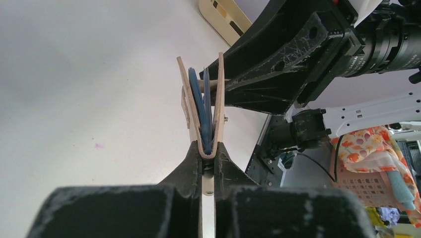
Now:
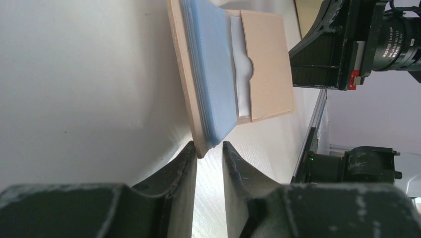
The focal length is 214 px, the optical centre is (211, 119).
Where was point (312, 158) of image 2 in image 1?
[273, 129]
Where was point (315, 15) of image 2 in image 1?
[231, 34]
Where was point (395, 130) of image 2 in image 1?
[363, 94]
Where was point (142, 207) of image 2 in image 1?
on the gripper
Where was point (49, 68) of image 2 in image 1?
[72, 86]
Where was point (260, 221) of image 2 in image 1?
on the gripper
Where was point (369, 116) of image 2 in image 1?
[336, 90]
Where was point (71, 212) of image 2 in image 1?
on the gripper
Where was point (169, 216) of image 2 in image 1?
on the gripper
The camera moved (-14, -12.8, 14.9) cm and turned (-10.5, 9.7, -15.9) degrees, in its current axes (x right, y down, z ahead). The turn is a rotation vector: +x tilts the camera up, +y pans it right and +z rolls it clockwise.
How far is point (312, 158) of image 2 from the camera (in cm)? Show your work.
Same point in image 1: (273, 129)
Lens distortion: small
Corrected for the turn = (273, 129) rotated by (10.5, -9.7, 15.9) degrees = (236, 102)
Parallax in x = 236 - 312 = -76 px
Pixels from centre = 236 - 211 = 25 px
Depth = (focal length · move right - pixels from centre · move ahead) / parallax = (214 · (-14) - 25 · 14.9) / (-76) = (-2996 - 372.5) / (-76) = -3368.5 / (-76) = 44.3 cm
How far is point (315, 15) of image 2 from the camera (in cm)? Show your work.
Same point in image 1: (231, 34)
Lens distortion: small
Corrected for the turn = (231, 34) rotated by (10.5, -9.7, 15.9) degrees = (225, -9)
Parallax in x = 225 - 315 = -90 px
Pixels from centre = 225 - 211 = 14 px
Depth = (focal length · move right - pixels from centre · move ahead) / parallax = (214 · (-14) - 14 · 14.9) / (-90) = (-2996 - 208.6) / (-90) = -3204.6 / (-90) = 35.6 cm
